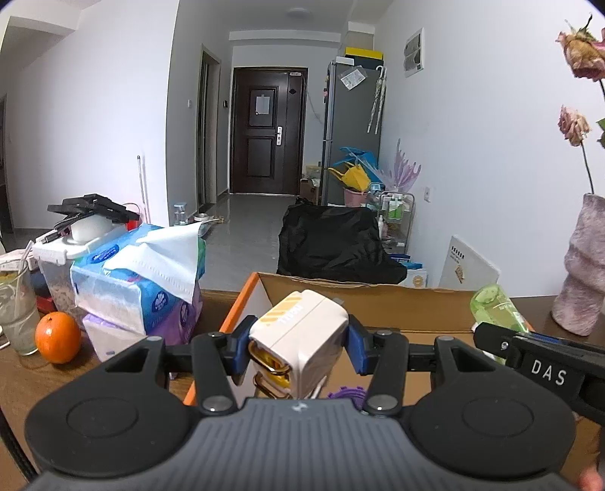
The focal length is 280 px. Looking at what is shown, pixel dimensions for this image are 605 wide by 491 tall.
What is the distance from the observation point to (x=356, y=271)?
1.313 m

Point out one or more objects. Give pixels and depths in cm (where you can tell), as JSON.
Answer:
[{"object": "white boxy plug adapter", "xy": [303, 332], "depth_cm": 11.8}, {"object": "lidded plastic container", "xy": [68, 253], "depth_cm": 23.0}, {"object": "glass", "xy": [15, 306]}, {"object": "open cardboard box", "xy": [363, 293], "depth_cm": 33.2}, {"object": "green bottle", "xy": [495, 304], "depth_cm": 16.5}, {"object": "purple ridged lid", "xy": [346, 395]}]

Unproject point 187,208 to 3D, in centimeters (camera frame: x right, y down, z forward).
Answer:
(-123.5, -47.3, 288.4)

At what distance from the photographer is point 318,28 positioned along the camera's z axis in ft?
10.364

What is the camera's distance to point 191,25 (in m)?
2.002

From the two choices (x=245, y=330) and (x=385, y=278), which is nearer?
(x=245, y=330)

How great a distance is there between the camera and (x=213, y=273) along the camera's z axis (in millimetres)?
2024

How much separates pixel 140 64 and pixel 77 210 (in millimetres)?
2548

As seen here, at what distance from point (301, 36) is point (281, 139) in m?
1.731

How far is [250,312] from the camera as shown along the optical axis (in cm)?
28.4

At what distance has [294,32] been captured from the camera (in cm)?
328.6

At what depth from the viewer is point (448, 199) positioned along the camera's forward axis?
1.340 meters

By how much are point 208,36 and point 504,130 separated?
10.925ft

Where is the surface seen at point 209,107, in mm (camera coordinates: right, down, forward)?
(-1245, -1948, 3332)

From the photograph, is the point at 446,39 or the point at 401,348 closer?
the point at 401,348

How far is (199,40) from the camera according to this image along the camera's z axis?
232.7 cm

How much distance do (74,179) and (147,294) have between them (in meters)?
3.045

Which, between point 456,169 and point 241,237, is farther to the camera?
point 241,237
